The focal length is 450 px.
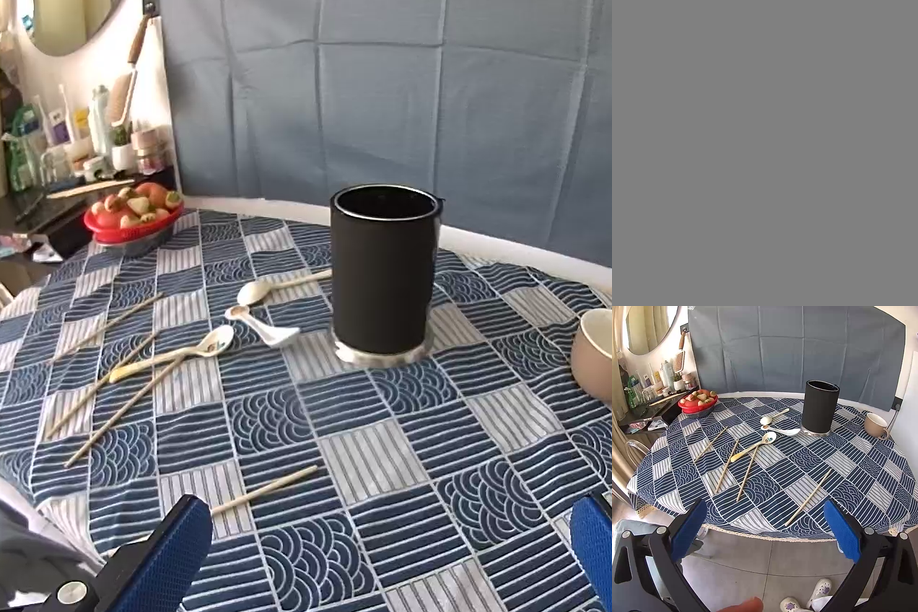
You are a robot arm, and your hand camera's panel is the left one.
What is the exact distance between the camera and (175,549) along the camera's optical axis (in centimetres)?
8.8

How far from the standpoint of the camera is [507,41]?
50.9 centimetres

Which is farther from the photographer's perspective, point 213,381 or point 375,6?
point 375,6

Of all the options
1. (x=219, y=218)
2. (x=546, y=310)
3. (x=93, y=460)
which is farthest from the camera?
(x=219, y=218)

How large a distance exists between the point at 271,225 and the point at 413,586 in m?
0.632

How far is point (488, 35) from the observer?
519 millimetres

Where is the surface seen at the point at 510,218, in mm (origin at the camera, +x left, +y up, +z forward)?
(-318, 149, 647)

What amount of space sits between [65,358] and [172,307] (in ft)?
0.531

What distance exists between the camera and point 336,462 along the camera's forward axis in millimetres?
358

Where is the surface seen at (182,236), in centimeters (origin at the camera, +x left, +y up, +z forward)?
(21.9, 12.6, 76.1)

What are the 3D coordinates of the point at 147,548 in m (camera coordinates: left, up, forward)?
(0.037, -0.050, 0.082)

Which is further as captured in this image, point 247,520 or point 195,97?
point 195,97

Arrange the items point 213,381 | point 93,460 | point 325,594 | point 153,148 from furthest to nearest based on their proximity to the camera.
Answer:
point 153,148, point 213,381, point 93,460, point 325,594

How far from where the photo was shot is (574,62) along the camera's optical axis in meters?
0.472

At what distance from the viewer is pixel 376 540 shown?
0.958 feet

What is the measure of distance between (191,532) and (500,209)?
0.679m

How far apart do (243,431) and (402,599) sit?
0.676 feet

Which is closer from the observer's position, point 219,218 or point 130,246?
point 130,246

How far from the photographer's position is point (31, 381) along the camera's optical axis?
483mm

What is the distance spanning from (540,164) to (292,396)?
49.5 cm

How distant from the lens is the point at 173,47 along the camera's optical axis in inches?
31.47

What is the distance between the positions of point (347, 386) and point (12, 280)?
1.207 m

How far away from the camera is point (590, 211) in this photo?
22.28 inches
